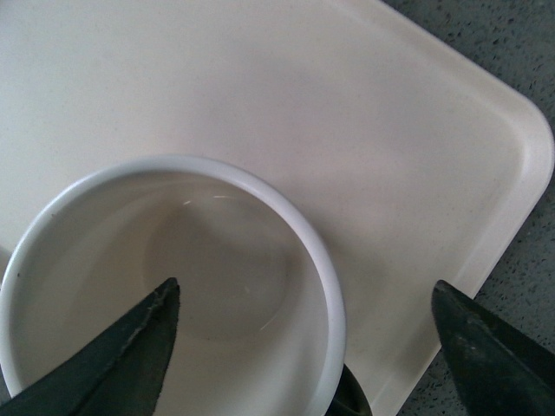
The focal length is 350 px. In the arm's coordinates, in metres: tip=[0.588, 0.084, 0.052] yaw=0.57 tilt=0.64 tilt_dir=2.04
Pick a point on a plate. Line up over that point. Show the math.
Plate: at (411, 156)
Spot straight below the gripper: (304, 289)
Error right in the picture ≈ 0.067 m
Error up in the picture ≈ 0.062 m
Picture right, in the arm's axes = (cos(yaw), sin(yaw)) = (cos(0.57), sin(0.57)) = (0.842, 0.540)
Picture up, in the arm's axes = (-sin(yaw), cos(yaw)) = (-0.540, 0.842)
Move = error right × picture right + error up × picture up = 0.067 × (0.842, 0.540) + 0.062 × (-0.540, 0.842) = (0.023, 0.088) m
Target = tip + move = (0.588, 0.084) + (0.023, 0.088) = (0.611, 0.172) m
Distance to move = √(0.023² + 0.088²) = 0.091 m
Lined up to begin with (within 0.02 m)? 0.091 ≥ 0.02, so no
